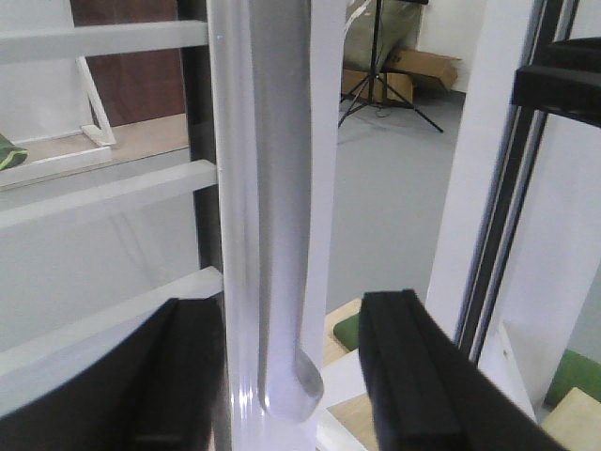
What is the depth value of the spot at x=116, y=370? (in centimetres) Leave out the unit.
8.2
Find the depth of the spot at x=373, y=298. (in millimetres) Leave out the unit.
106
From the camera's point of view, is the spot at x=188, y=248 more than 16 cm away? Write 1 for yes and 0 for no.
1
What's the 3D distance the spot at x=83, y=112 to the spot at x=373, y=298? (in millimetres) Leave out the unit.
164
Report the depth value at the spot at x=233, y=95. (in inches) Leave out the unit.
9.3
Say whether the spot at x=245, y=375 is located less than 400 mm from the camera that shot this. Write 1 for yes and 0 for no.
1
